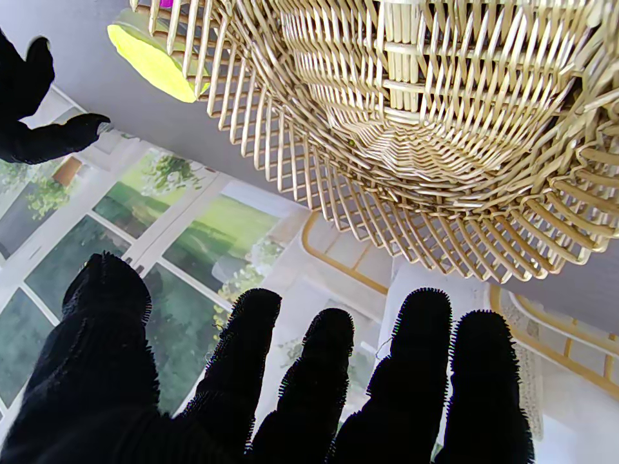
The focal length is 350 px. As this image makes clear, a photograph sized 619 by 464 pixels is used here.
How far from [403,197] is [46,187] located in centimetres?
87.1

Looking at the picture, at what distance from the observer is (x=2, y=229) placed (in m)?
0.766

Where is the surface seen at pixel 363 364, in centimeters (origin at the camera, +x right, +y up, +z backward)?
(7.3, -18.2, -48.5)

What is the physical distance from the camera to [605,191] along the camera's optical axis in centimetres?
14.8

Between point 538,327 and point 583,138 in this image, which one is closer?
point 583,138

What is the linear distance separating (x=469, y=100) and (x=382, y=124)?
0.063m

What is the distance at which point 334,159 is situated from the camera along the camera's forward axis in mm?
309

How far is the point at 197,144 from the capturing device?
61.4cm

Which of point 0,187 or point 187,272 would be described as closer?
point 187,272

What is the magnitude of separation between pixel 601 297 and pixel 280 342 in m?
0.372

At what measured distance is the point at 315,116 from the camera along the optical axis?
280 mm

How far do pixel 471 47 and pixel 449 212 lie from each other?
0.131 meters

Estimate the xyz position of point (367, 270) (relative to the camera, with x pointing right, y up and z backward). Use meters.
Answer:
(0.086, -0.059, -0.537)

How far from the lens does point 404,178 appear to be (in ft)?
0.971

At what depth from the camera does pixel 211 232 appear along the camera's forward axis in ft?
2.079

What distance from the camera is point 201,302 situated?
575mm

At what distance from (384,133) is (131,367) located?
235 mm

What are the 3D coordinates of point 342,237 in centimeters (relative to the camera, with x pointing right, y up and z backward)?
(5.1, -0.9, -56.7)

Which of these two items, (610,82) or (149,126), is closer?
(610,82)

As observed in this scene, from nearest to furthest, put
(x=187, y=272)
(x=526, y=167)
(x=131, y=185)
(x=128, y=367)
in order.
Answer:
(x=128, y=367), (x=526, y=167), (x=187, y=272), (x=131, y=185)

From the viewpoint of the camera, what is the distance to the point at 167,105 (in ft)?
1.699

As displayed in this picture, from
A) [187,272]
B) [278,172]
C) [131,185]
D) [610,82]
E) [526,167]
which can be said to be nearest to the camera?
[610,82]

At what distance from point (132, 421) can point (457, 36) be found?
0.632 feet
